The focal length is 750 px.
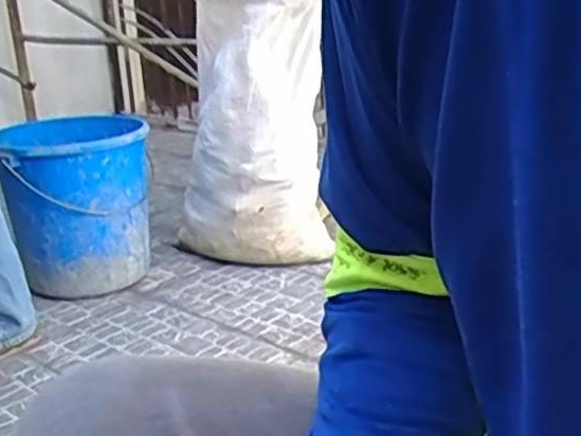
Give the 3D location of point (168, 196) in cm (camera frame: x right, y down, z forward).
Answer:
(-40.4, -7.2, 250.4)

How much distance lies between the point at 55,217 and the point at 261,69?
1.771 feet

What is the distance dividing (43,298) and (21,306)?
7.18 inches

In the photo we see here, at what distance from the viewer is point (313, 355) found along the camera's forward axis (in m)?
1.37

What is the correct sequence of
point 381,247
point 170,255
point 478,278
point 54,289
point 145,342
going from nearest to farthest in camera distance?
1. point 478,278
2. point 381,247
3. point 145,342
4. point 54,289
5. point 170,255

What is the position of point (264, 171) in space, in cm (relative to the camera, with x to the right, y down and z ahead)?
(-5.9, -10.3, 168.9)

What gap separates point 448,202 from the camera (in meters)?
0.24

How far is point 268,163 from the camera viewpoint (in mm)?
1686

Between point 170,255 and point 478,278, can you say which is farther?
point 170,255

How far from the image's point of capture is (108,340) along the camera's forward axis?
57.61 inches

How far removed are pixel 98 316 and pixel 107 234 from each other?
0.18 m

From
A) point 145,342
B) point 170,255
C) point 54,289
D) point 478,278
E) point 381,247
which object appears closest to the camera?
point 478,278

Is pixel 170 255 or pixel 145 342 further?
pixel 170 255

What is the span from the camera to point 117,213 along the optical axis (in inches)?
63.61

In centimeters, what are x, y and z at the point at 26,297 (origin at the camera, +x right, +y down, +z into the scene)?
(-49.7, 15.1, 142.2)

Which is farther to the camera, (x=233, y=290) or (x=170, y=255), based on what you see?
(x=170, y=255)

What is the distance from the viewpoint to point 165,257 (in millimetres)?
1882

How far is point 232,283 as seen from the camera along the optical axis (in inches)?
67.52

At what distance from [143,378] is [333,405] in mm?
99

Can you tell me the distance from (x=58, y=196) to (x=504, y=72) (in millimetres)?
1418

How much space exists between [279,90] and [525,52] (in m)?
1.48

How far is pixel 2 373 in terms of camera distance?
135.1 cm

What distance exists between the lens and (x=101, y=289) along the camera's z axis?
5.462 ft
